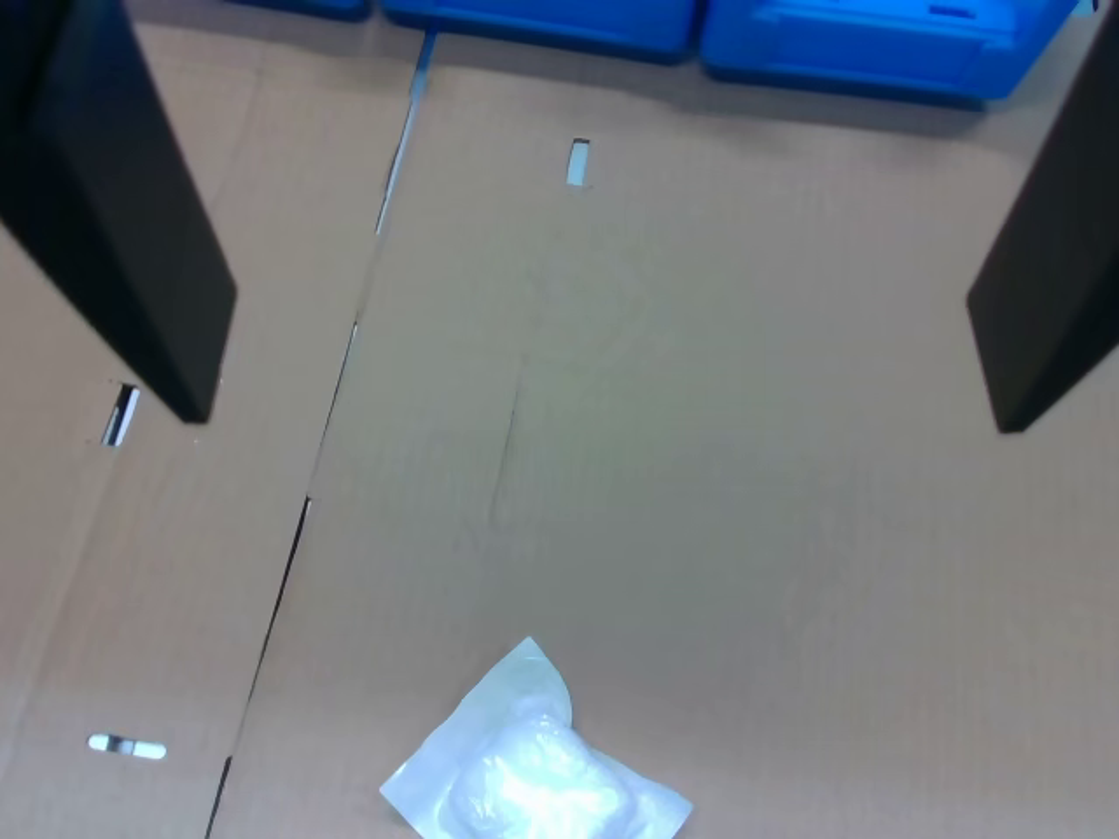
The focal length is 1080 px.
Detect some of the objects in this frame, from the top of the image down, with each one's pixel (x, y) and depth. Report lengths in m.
- blue plastic bin: [981, 49], 0.487 m
- white plastic packet: [509, 762], 0.352 m

